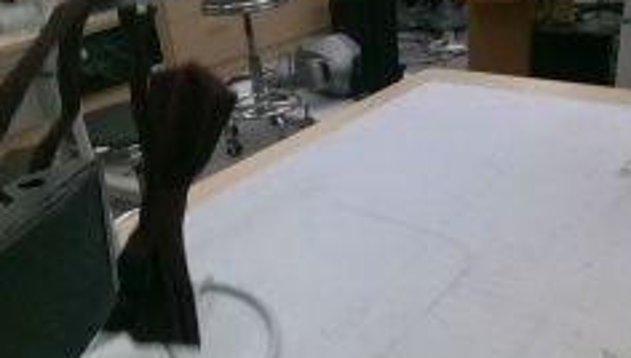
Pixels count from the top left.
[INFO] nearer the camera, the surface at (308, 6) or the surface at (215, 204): the surface at (215, 204)
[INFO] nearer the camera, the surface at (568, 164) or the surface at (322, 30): the surface at (568, 164)
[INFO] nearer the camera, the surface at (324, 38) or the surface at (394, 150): the surface at (394, 150)
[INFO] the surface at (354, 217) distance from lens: 46.3 cm
